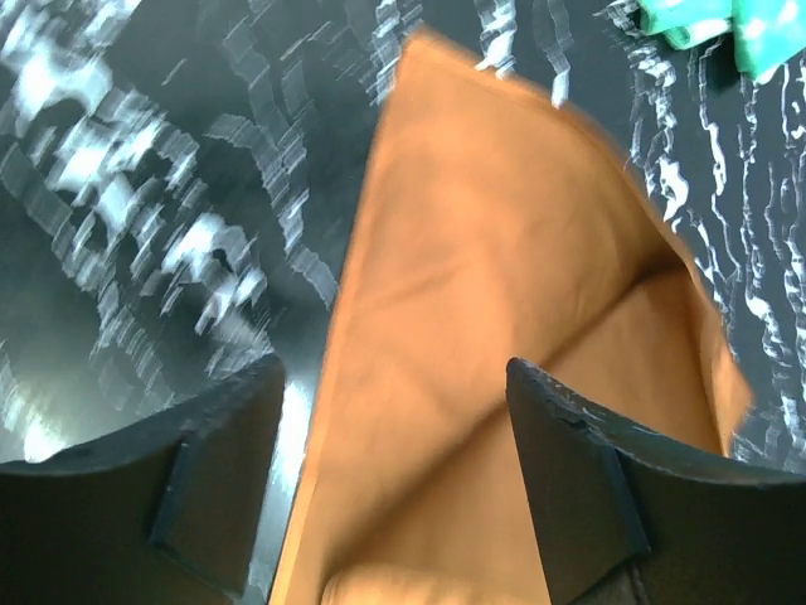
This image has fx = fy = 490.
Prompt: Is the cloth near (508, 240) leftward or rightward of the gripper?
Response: right

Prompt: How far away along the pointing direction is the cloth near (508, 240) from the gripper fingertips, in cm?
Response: roughly 13.7 cm

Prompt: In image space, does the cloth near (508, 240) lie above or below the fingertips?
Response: above

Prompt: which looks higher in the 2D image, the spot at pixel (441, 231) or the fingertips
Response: the spot at pixel (441, 231)

